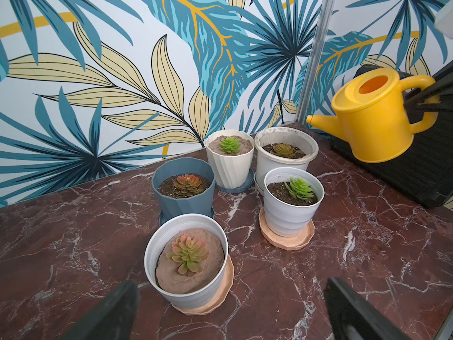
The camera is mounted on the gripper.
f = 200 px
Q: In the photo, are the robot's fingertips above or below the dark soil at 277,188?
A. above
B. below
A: B
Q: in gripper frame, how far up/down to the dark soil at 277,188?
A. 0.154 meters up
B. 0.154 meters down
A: B
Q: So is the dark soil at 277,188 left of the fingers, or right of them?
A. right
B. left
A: A
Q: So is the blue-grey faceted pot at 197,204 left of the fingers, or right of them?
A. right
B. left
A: B
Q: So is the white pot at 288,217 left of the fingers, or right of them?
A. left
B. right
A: B
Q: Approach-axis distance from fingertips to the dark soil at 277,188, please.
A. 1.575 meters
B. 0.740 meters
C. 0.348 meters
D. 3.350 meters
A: C
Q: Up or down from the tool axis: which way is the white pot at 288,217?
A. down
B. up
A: A
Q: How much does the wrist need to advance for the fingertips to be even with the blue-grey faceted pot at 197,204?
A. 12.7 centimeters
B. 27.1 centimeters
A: B
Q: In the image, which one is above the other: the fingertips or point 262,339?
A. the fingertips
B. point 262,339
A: A
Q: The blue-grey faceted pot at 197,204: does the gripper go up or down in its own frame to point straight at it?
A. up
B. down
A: B
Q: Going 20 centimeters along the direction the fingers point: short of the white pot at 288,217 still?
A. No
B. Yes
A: B
